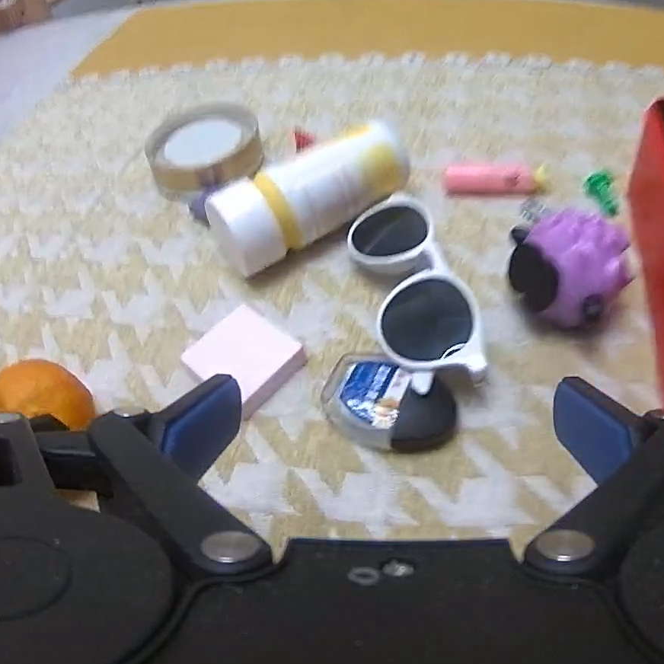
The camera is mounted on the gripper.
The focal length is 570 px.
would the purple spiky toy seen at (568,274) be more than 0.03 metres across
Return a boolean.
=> true
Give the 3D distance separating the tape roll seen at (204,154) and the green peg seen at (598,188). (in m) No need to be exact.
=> 0.24 metres
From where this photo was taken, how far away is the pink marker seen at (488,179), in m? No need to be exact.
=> 0.32 metres
